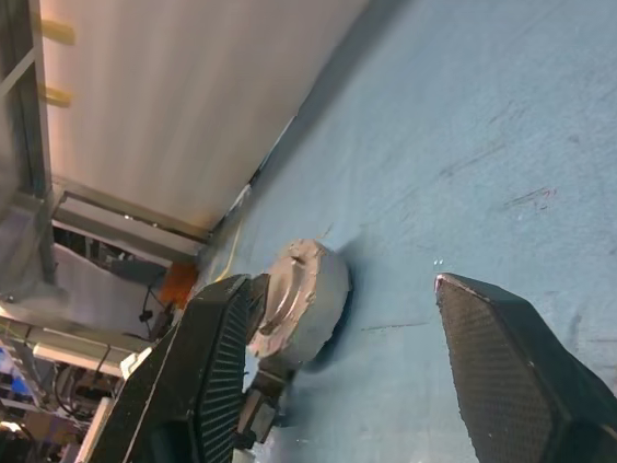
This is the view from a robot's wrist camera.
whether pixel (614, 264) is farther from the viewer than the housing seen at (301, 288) Nope.
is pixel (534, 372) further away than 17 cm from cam Nope.
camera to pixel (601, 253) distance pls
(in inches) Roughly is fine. Estimated at 6 in.
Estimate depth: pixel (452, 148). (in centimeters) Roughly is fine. Its depth is about 26 cm.
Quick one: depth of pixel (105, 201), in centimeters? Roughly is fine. Maybe 98 cm.
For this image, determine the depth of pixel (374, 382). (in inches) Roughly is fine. The camera is 10 in from pixel (374, 382).
